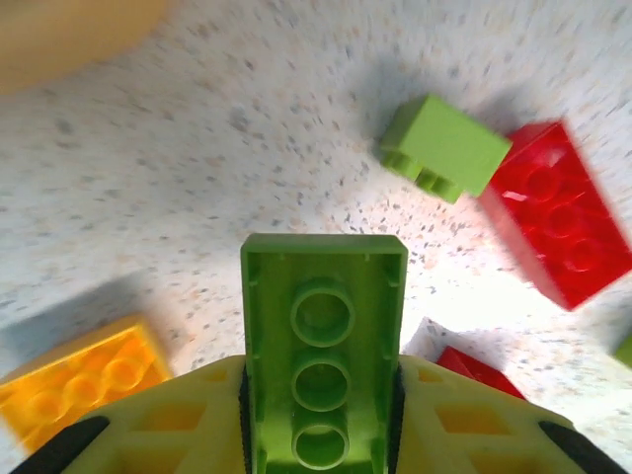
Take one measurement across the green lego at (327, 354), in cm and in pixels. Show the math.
Actual size ≈ 3.0 cm
Opposite edges: (247, 354), (397, 354)
Size in the image = 397 - 247 = 150 px
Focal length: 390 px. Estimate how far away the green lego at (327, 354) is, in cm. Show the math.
Distance = focal length × actual size / size in the image = 390 × 3.0 / 150 = 7.8 cm
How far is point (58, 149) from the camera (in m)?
0.14
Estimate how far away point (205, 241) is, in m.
0.15
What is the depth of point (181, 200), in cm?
14.8
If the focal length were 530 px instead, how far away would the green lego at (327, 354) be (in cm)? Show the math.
Distance = focal length × actual size / size in the image = 530 × 3.0 / 150 = 10.6 cm
